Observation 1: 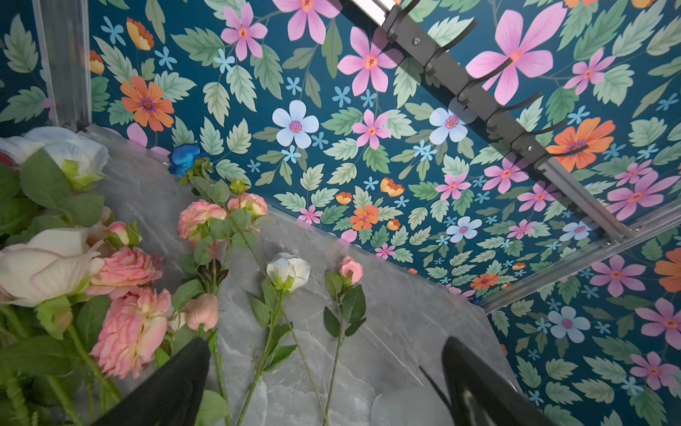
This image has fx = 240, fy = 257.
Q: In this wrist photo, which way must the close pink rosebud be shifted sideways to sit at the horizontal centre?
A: right
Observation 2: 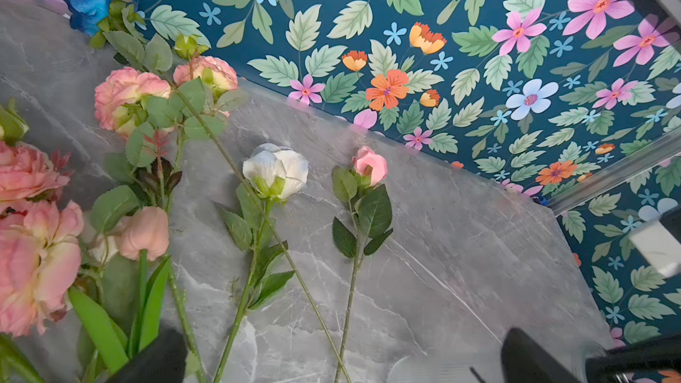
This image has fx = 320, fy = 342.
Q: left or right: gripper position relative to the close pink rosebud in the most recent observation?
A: right
